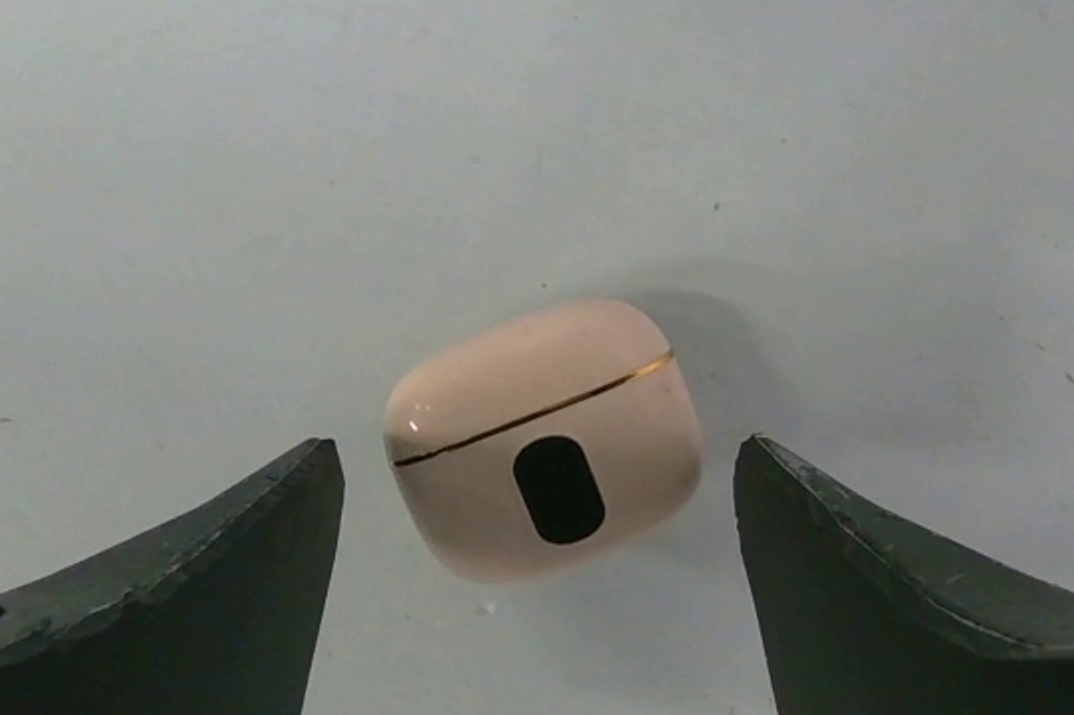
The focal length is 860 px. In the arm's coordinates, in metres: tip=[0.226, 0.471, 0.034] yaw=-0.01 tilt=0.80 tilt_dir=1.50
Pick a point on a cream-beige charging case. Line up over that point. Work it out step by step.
Cream-beige charging case: at (545, 440)
Going straight down, the gripper lands at: (537, 455)
Offset right in the image ≈ 0.001 m
Offset up in the image ≈ 0.004 m
Image right, in the arm's axes = (cos(yaw), sin(yaw)) = (cos(-0.01), sin(-0.01)) = (1.000, -0.010)
Image up, in the arm's axes = (-sin(yaw), cos(yaw)) = (0.010, 1.000)
Move = offset right × image right + offset up × image up = 0.001 × (1.000, -0.010) + 0.004 × (0.010, 1.000) = (0.001, 0.004) m
Target = tip + move = (0.226, 0.471) + (0.001, 0.004) = (0.227, 0.475) m
Length of the move = √(0.001² + 0.004²) = 0.004 m
Lined up to begin with (within 0.02 m)? 0.004 < 0.02, so yes
